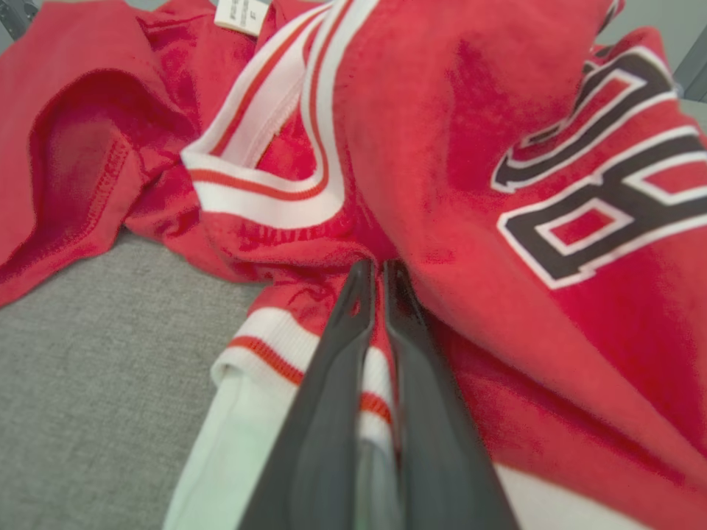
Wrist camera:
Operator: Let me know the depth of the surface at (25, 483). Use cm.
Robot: 11.3 centimeters
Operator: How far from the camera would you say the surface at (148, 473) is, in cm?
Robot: 11.2 centimeters
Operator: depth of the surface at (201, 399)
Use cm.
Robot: 12.3 centimeters
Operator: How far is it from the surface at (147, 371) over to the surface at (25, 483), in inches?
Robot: 1.9 inches
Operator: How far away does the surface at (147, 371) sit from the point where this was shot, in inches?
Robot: 5.1 inches
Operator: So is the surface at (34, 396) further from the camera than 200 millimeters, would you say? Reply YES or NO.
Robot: NO
